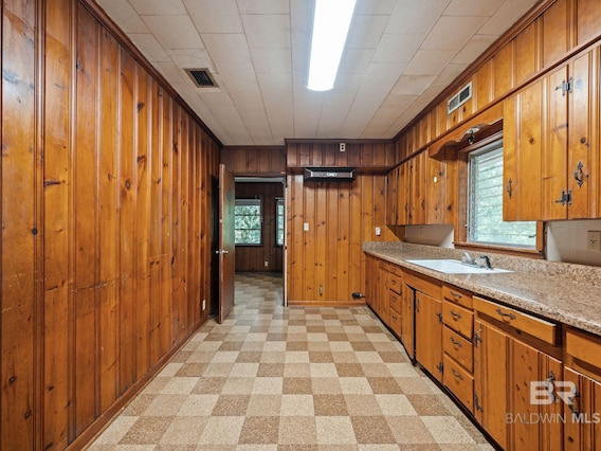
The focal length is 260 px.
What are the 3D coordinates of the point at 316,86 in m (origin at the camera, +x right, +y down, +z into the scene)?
(0.15, -1.27, 2.37)

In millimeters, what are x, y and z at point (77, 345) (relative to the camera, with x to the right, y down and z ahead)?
(-1234, 665, 1411)

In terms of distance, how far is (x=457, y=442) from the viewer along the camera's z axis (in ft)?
5.08

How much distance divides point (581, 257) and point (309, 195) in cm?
312

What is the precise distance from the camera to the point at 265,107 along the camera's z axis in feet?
9.42

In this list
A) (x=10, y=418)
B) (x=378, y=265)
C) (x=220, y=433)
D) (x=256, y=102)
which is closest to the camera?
(x=10, y=418)

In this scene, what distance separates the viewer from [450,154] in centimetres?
280

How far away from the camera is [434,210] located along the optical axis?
9.51 ft

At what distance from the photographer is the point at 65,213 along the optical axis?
132 cm

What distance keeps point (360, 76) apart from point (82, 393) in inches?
117

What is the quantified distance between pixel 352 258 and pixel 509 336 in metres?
2.88

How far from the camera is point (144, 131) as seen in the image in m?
2.04

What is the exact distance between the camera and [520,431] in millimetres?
1276

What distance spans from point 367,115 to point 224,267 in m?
2.67

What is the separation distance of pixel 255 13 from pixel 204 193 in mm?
2279

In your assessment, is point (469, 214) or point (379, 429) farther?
point (469, 214)

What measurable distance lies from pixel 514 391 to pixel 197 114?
3592 millimetres

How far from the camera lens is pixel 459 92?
230cm

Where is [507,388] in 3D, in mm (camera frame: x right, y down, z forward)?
(1072, 843, 1353)

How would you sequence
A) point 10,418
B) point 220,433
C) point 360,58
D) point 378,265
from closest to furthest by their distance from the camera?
point 10,418
point 220,433
point 360,58
point 378,265

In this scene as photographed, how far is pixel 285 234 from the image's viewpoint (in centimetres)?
414

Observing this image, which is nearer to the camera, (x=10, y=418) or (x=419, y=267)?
(x=10, y=418)

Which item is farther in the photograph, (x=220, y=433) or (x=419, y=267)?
(x=419, y=267)
